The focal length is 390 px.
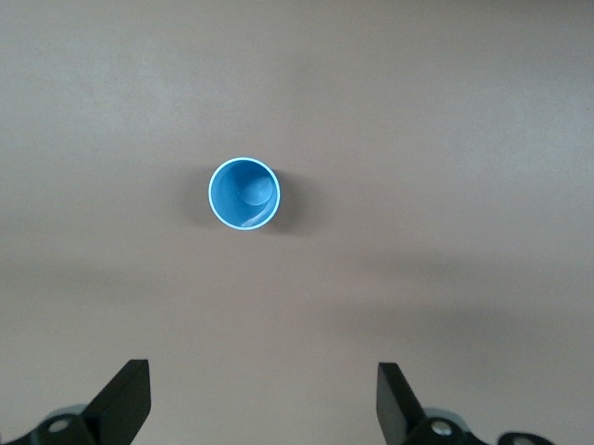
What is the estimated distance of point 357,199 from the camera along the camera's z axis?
0.52 metres

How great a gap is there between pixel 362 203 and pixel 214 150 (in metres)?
0.21

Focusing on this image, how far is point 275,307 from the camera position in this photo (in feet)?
1.80

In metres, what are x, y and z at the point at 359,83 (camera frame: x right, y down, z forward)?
(0.080, -0.179, 0.501)

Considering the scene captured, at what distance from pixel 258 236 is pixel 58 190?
28.2cm

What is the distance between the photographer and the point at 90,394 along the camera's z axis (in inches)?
22.49

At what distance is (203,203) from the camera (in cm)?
52.6

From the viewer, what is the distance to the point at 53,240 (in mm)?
536

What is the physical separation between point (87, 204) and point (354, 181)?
1.203ft

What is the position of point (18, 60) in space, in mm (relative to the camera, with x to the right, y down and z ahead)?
(-363, -211, 499)

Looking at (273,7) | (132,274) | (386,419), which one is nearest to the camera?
(386,419)

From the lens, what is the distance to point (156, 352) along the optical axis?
560 millimetres

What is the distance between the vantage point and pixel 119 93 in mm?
505

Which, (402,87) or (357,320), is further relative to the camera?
(357,320)

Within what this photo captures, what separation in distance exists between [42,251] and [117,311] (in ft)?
0.44

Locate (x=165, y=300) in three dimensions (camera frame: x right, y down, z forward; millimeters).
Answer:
(-188, 112, 548)

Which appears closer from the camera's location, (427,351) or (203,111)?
(203,111)

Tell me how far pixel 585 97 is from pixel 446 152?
188 mm

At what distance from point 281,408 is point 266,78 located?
47.0 centimetres

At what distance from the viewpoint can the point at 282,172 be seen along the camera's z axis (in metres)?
0.52

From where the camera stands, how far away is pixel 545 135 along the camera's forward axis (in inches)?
20.01

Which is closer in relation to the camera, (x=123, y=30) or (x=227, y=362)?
(x=123, y=30)

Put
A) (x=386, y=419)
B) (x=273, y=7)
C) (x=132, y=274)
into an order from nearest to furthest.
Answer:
(x=386, y=419)
(x=273, y=7)
(x=132, y=274)
